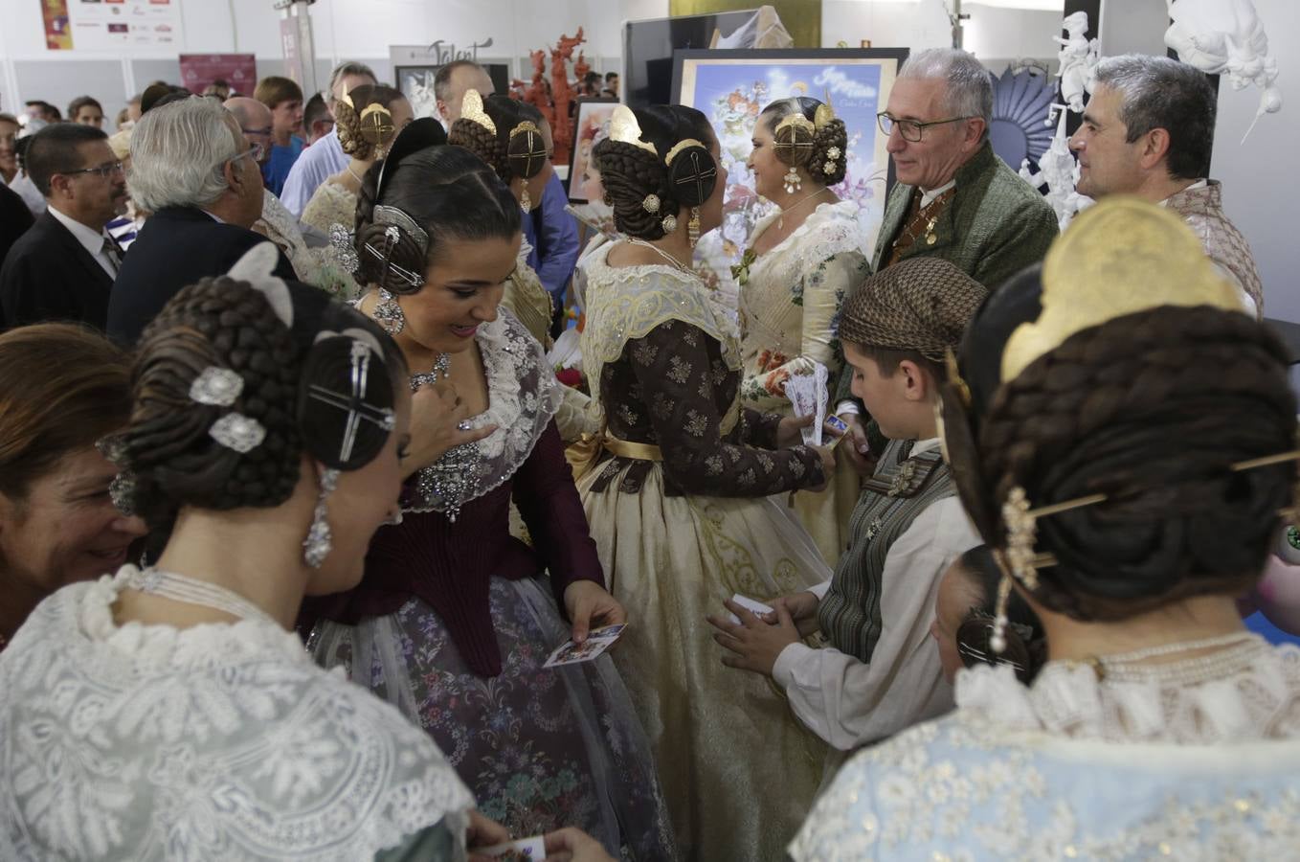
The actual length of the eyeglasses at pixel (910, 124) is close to 0.5ft.
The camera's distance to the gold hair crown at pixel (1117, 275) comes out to 3.5ft.
